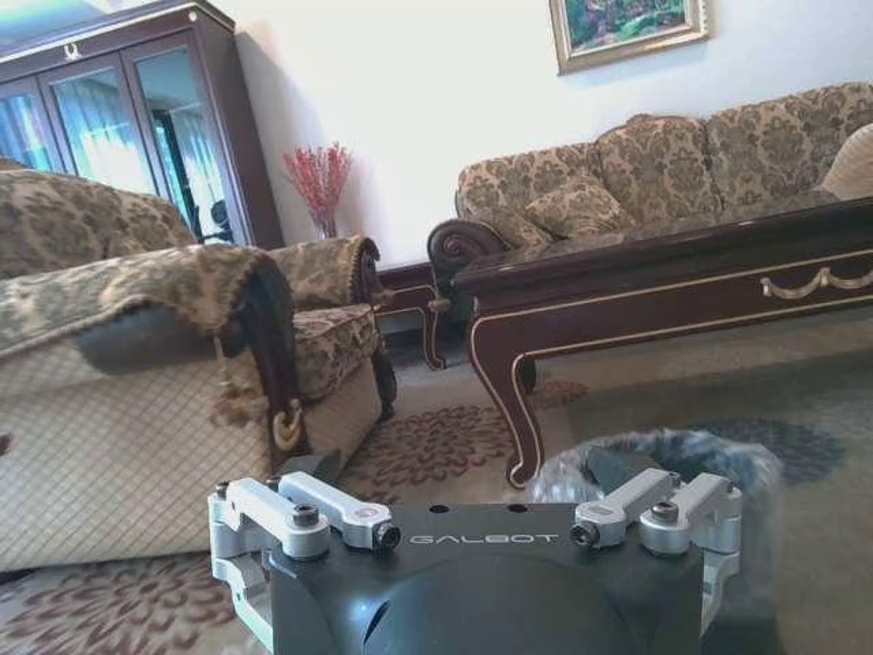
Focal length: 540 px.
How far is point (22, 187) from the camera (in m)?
1.34
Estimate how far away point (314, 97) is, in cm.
317.4
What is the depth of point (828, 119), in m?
2.54
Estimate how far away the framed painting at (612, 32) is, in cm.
281.4
